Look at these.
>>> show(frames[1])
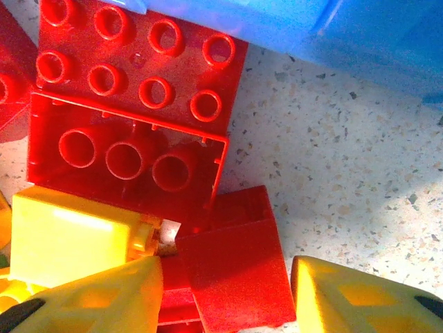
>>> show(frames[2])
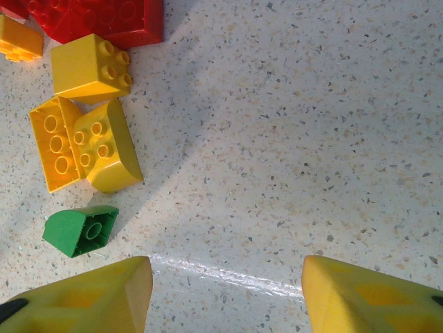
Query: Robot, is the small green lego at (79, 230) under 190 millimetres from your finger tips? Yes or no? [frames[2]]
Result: yes
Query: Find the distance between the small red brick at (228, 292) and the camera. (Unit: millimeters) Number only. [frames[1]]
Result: 87
